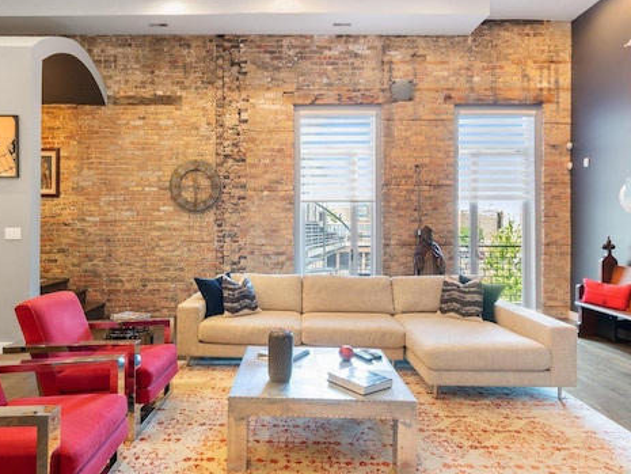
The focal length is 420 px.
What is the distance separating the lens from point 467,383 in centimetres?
326

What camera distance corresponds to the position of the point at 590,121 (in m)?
5.60

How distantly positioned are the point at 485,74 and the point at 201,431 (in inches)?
220

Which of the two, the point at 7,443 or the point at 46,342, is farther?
the point at 46,342

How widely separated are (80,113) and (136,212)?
5.07 ft

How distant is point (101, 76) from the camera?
218 inches

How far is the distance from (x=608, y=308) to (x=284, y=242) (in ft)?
12.6

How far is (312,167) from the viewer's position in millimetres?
5932

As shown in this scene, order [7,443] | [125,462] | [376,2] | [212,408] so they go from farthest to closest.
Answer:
[376,2] > [212,408] > [125,462] > [7,443]

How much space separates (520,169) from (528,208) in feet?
1.86

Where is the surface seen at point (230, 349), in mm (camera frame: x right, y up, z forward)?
(-770, -1001, 3797)

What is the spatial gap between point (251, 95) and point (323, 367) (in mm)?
4140

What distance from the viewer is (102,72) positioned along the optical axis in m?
5.61

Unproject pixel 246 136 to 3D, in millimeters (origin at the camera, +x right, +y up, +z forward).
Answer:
(-959, 1386, 5740)

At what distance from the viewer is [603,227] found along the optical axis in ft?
17.9

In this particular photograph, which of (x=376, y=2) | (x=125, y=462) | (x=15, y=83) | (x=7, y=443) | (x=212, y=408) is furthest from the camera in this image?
(x=376, y=2)

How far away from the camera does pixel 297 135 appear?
586cm

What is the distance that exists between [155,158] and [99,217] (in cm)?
112

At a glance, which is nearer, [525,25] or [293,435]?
[293,435]

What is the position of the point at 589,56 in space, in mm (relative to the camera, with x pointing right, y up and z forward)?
(3541, 2348, 5600)

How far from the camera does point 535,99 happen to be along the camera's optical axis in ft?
19.5

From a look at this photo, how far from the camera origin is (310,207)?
5.98 m

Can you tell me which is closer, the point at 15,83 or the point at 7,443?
the point at 7,443
